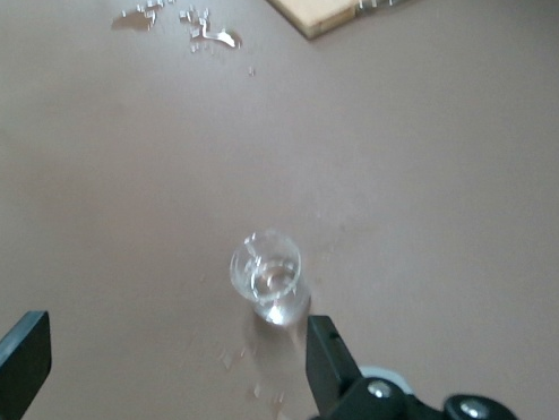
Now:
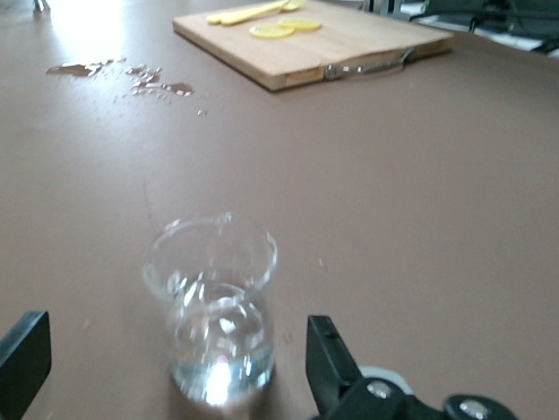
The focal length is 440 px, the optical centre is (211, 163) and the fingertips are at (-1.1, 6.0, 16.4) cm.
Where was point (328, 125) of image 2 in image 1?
[358, 79]
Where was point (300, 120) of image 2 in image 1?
[334, 76]
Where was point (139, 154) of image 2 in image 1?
[207, 132]
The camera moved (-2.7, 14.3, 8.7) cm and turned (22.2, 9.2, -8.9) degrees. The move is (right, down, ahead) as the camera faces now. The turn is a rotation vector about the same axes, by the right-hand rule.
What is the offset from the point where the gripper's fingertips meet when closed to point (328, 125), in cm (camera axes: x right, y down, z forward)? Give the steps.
In image 1: (358, 79)
Lens distortion: small
Corrected for the turn = (358, 79) rotated by (-22.2, -9.2, 8.9) degrees = (281, 269)
Disparity in y = 269 - 125 = 144 px
Pixels from centre = 269 - 163 = 106 px
Depth = (focal length * move down - pixels from centre * move ahead) / disparity = (440 * 14.3 - 106 * 8.7) / 144 = (6292 - 922.2) / 144 = 5369.8 / 144 = 37.3 cm
Right of the camera = (x - centre x) * depth / focal length = (328 - 211) * 37.3 / 440 = 9.9 cm
Down from the camera = (y - centre y) * depth / focal length = (125 - 163) * 37.3 / 440 = -3.2 cm
From the fingertips = (right, down, depth) - fingertips = (9.9, -3.2, 37.3) - (-1.1, 6.0, 16.4) = (11.0, -9.2, 20.9) cm
Between the fingers? no
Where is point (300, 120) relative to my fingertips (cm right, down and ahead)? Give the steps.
In image 1: (334, 76)
Lens distortion: small
Corrected for the turn = (334, 76) rotated by (-22.2, -9.2, 8.9) degrees = (259, 263)
Disparity in y = 263 - 120 = 143 px
Pixels from centre = 263 - 163 = 100 px
Depth = (focal length * move down - pixels from centre * move ahead) / disparity = (440 * 14.3 - 100 * 8.7) / 143 = (6292 - 870) / 143 = 5422 / 143 = 37.9 cm
Right of the camera = (x - centre x) * depth / focal length = (300 - 211) * 37.9 / 440 = 7.7 cm
Down from the camera = (y - centre y) * depth / focal length = (120 - 163) * 37.9 / 440 = -3.7 cm
From the fingertips = (right, down, depth) - fingertips = (7.7, -3.7, 37.9) - (-1.1, 6.0, 16.4) = (8.8, -9.7, 21.5) cm
Between the fingers? no
